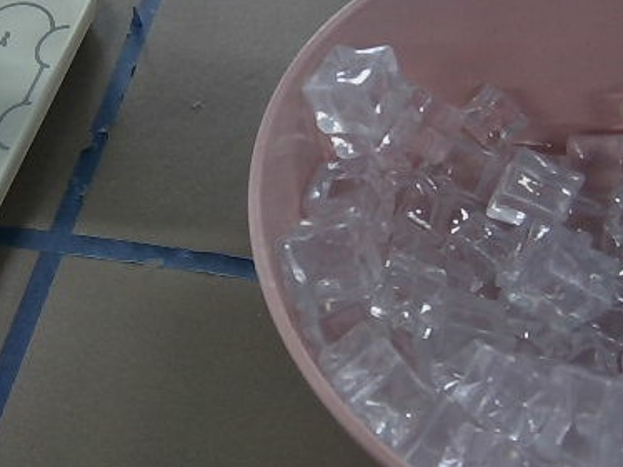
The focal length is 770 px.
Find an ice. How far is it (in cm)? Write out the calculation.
Location: (537, 190)
Edges: (501, 179), (567, 211)
Size in pixels = √((567 − 501)² + (211 − 179)²) = 73 px
Physical size ≈ 2.4 cm
Distance = focal length × physical size ÷ size in pixels = 770 × 2.4 ÷ 73 = 25.3 cm
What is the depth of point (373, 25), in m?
0.255
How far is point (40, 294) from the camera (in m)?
0.313
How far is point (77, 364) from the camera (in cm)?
29.6
